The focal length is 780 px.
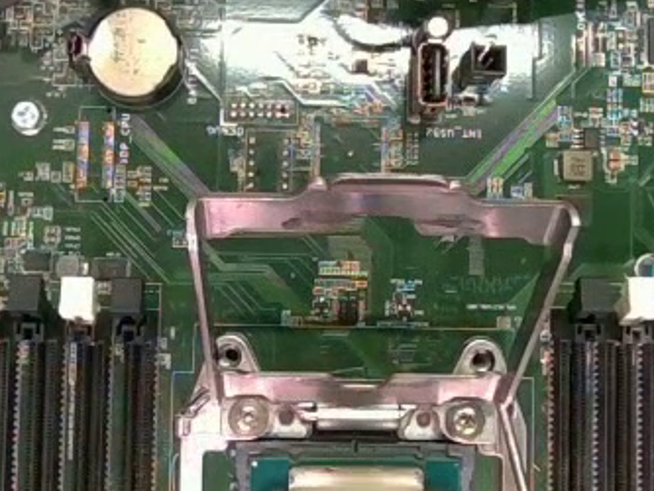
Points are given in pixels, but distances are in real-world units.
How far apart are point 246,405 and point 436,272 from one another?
0.051 meters

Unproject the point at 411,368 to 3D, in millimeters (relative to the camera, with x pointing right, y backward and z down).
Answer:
(19, -173, 27)

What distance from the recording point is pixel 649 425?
171 millimetres

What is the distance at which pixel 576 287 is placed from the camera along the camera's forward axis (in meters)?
0.163

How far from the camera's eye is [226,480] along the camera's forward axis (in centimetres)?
16.8

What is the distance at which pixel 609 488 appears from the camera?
0.559 feet

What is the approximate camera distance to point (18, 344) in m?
0.165

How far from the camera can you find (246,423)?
0.165m

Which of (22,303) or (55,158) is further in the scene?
(55,158)

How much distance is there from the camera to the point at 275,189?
0.574ft

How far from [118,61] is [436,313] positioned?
3.51 inches

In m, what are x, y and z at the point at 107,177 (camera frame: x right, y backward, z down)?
(-0.049, -0.173, -0.015)

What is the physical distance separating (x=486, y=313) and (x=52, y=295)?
95 mm

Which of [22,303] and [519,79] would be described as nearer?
[22,303]

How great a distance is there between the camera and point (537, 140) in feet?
0.585

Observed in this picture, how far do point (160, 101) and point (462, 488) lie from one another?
10.8cm

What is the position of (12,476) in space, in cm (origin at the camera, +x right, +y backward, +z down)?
(-6.8, -16.6, 5.0)

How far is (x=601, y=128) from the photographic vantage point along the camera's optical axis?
179mm

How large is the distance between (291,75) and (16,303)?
7.7cm
